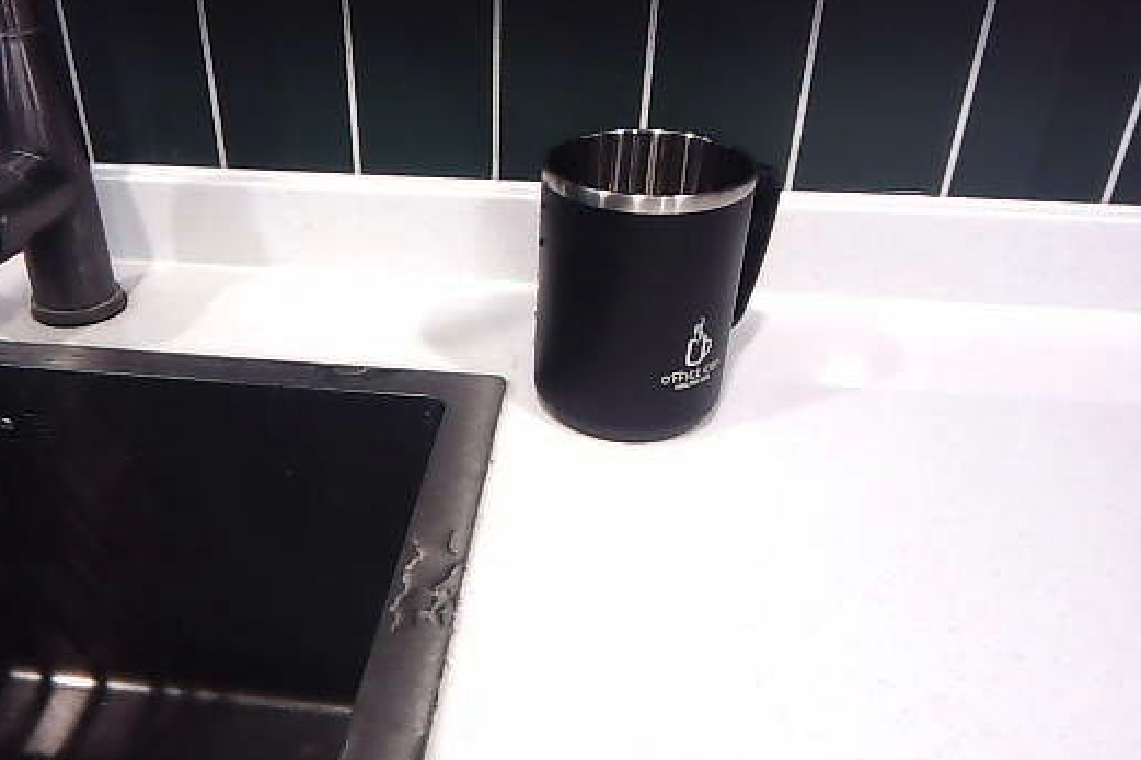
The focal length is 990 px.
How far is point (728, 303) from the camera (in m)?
0.403
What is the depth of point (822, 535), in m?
0.374
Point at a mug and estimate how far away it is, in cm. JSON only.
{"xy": [655, 217], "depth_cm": 36.5}
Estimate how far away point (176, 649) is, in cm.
55.9
